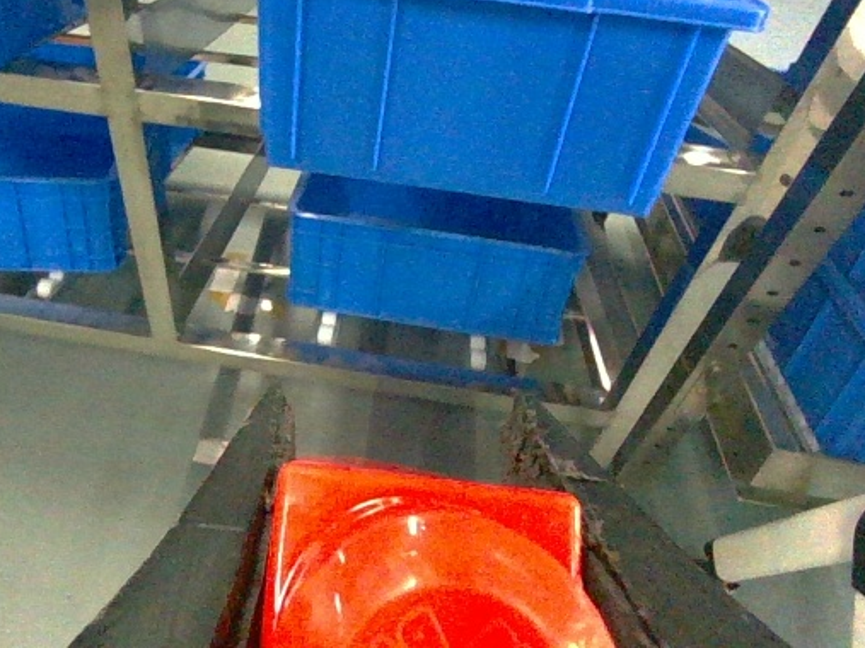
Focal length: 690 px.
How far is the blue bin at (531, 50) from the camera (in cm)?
48.4
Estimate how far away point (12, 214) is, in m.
1.006
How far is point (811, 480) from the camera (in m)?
0.819
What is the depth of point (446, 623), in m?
0.061
